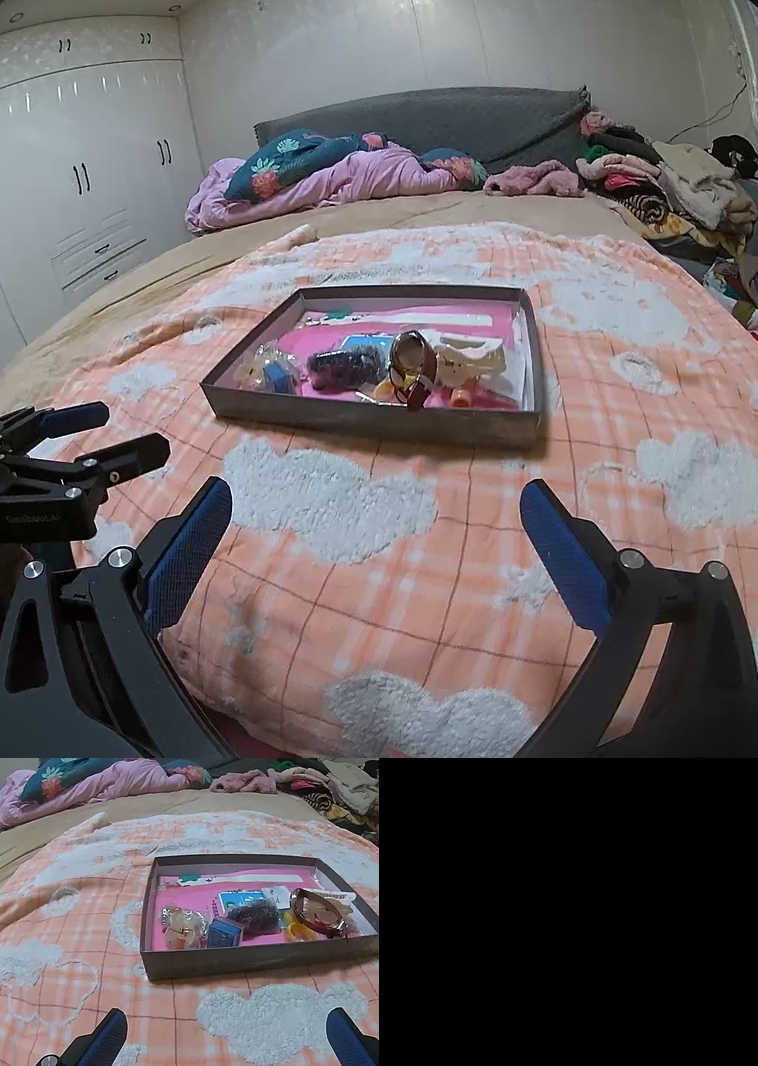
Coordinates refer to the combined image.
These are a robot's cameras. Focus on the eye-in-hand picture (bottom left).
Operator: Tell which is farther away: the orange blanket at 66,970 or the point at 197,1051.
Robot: The orange blanket at 66,970 is the more distant one.
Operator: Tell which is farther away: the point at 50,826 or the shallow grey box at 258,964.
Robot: The point at 50,826 is the more distant one.
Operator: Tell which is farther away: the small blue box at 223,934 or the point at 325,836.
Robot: The point at 325,836 is the more distant one.
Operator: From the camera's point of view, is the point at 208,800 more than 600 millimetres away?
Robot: Yep
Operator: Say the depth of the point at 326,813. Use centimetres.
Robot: That's 143.0 centimetres.
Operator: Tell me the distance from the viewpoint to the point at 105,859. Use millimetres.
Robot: About 498 millimetres.
